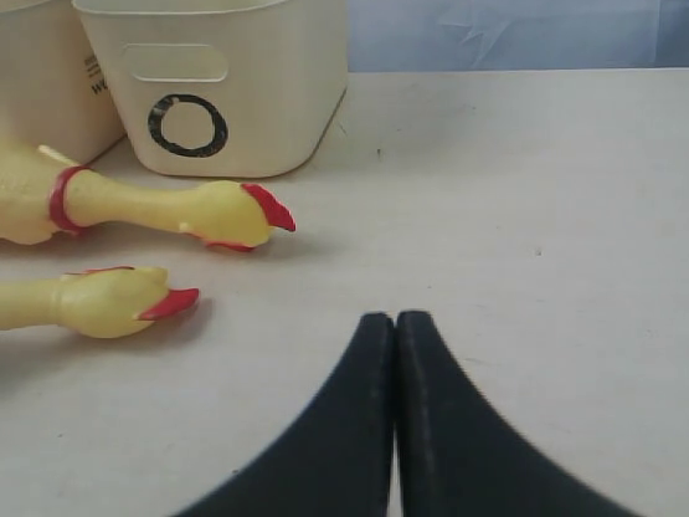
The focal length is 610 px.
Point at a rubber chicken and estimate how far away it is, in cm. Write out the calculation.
Location: (117, 302)
Edges: (99, 270), (99, 337)
Span in the image = 337 − 270 = 67 px
Actual span ≈ 3.8 cm
Distance from the camera = focal length × actual span / span in the image = 610 × 3.8 / 67 = 34.6 cm
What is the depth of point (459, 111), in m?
0.598
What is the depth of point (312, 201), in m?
0.478
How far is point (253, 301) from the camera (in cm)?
38.8
